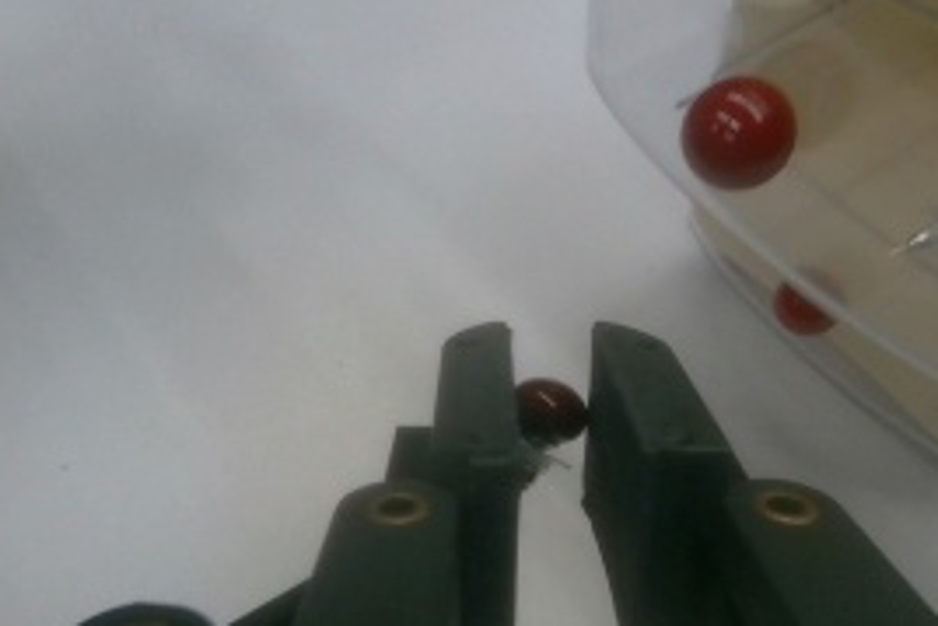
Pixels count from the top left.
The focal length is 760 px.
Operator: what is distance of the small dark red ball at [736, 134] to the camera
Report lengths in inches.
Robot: About 4.5 in
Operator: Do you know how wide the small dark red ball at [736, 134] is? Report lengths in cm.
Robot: About 1.6 cm
